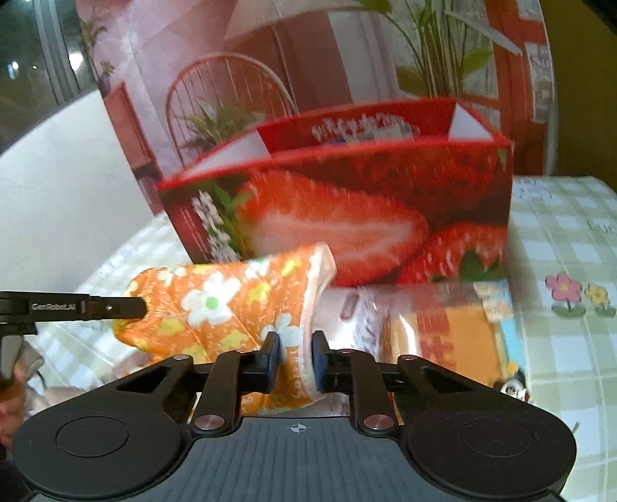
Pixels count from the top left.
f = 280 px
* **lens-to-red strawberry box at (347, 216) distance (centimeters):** 20.6
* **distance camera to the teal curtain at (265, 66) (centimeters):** Teal curtain not found.
